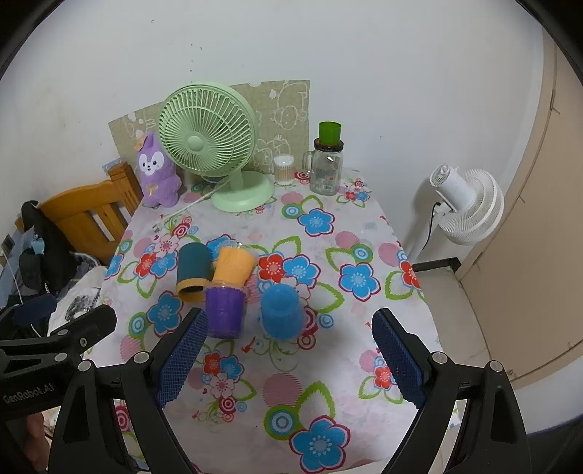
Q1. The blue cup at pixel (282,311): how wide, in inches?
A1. 2.3

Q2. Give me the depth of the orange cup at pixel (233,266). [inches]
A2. 14.4

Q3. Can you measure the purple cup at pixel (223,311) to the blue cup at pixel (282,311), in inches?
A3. 3.6

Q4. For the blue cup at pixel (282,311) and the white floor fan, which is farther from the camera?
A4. white floor fan

